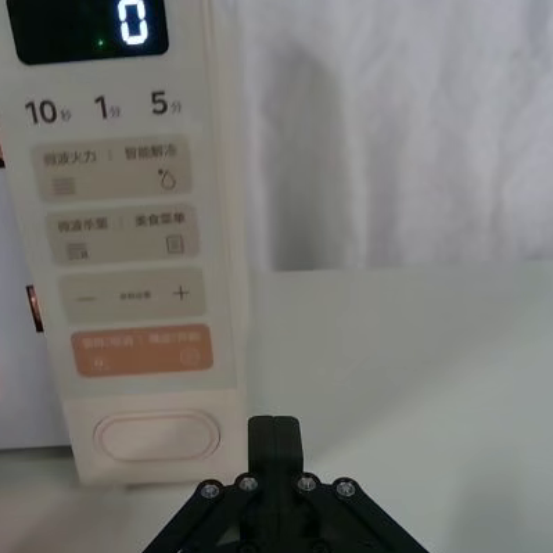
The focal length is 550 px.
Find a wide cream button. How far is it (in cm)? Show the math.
Pixel: (160, 435)
Endpoints: (98, 441), (219, 432)
Apparent size = √((219 - 98)² + (441 - 432)²) = 121 px
Actual size ≈ 5.7 cm
Depth = focal length · actual size / apparent size = 550 · 5.7 / 121 = 25.9 cm
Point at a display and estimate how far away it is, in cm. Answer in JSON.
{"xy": [88, 20], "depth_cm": 18.5}
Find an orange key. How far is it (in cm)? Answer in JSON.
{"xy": [143, 349], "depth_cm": 23.4}
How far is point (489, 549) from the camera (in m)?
0.24
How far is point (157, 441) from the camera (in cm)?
25.3
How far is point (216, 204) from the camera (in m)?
0.21
